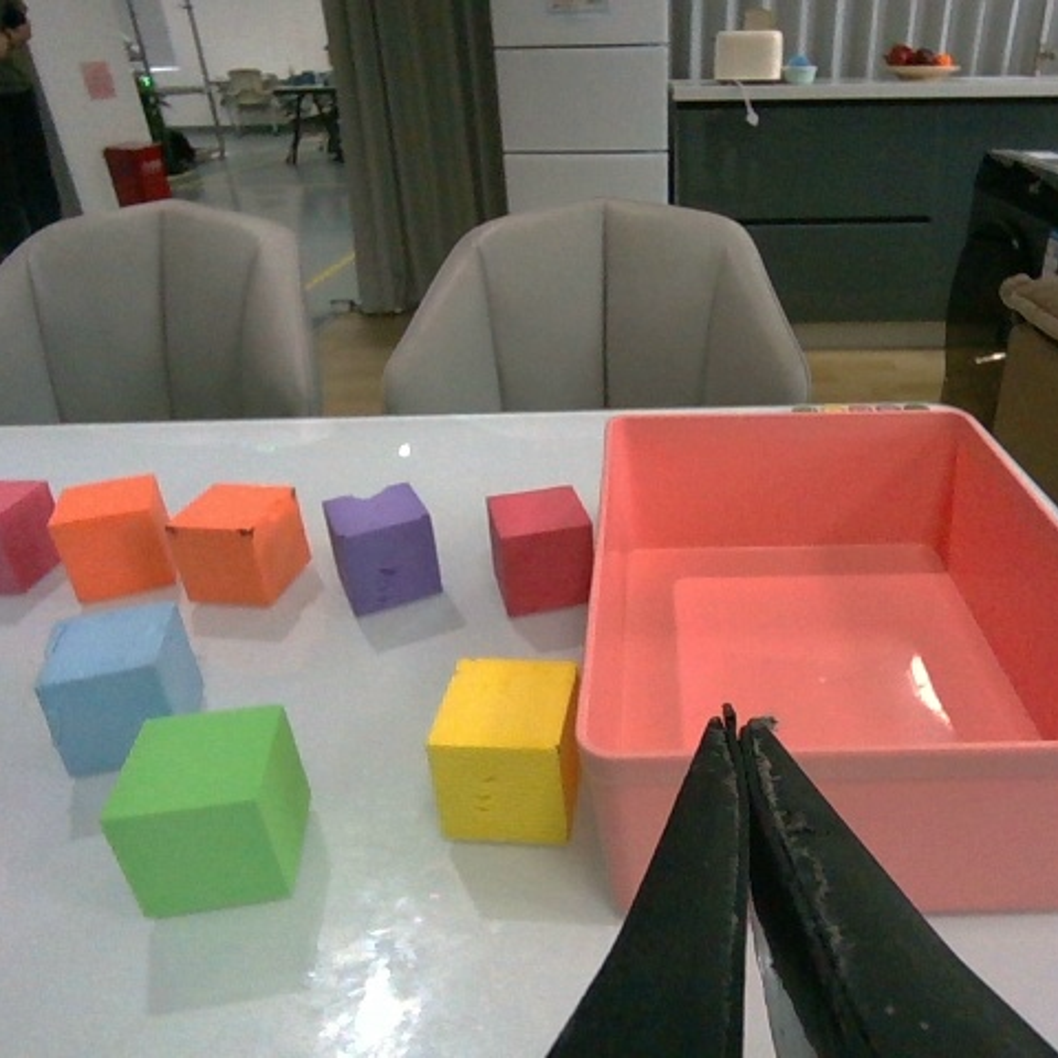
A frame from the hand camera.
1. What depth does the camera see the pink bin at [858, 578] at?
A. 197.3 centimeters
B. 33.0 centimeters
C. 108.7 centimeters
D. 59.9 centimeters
D
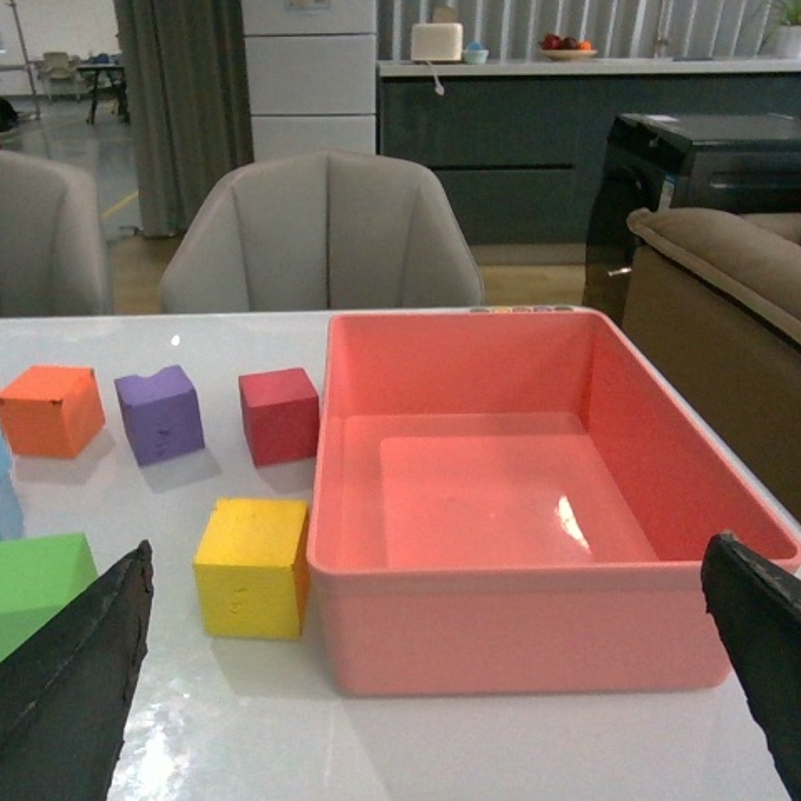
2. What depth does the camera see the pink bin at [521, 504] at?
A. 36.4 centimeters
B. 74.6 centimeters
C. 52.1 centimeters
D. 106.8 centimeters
C
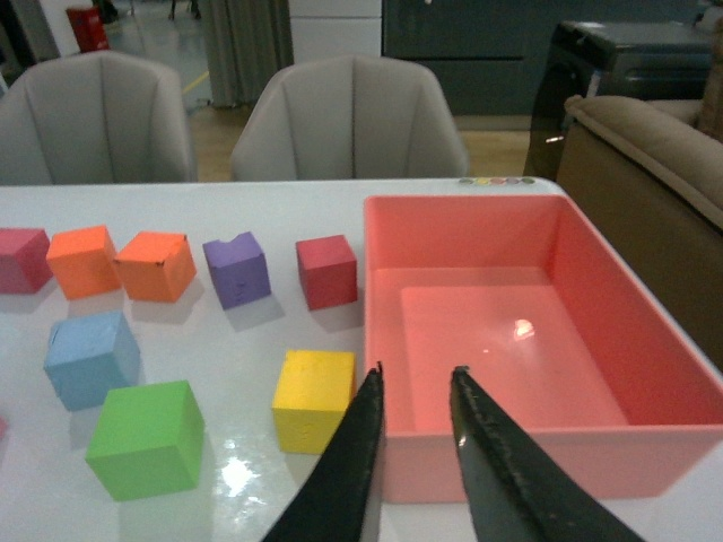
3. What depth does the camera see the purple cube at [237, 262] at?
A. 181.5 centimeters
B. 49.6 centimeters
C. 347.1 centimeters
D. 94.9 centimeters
B
